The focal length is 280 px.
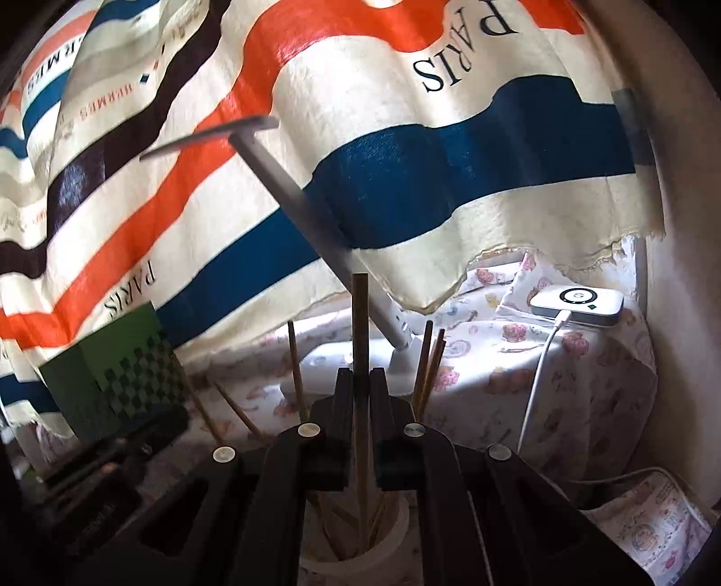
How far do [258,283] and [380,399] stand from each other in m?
0.226

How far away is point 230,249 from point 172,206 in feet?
0.357

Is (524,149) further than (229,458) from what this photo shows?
Yes

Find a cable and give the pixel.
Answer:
[540, 367]

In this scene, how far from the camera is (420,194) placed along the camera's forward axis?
0.148 metres

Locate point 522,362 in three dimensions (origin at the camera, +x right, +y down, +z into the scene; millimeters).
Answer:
(127, 46, 189)

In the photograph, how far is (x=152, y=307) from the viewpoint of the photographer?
0.273 metres

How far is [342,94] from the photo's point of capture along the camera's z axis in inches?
5.03

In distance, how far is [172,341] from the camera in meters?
0.306

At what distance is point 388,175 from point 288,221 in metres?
0.140

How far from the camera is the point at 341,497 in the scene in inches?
7.53

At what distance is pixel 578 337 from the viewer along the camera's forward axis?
0.596ft

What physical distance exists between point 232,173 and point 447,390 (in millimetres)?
279

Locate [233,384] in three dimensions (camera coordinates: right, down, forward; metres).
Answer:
(-0.153, 0.097, 0.298)

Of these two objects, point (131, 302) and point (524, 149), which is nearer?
point (524, 149)

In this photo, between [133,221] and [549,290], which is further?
[133,221]

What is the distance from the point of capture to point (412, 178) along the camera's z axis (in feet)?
0.477

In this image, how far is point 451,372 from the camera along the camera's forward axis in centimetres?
20.9
